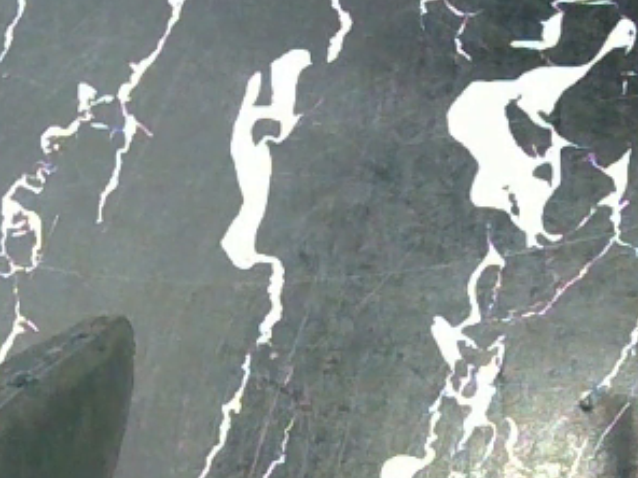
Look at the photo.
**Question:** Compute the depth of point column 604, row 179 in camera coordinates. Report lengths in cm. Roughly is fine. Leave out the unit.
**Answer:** 19

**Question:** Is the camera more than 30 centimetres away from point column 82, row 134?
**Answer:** No

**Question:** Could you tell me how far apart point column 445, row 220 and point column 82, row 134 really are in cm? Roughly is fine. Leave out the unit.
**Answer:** 8

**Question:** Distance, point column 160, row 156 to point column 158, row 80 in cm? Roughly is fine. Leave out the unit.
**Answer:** 2

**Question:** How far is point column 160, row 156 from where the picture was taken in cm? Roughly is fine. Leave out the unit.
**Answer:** 21

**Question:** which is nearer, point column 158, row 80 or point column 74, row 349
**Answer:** point column 74, row 349

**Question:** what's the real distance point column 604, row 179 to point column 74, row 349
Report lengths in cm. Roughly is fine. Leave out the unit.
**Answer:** 11

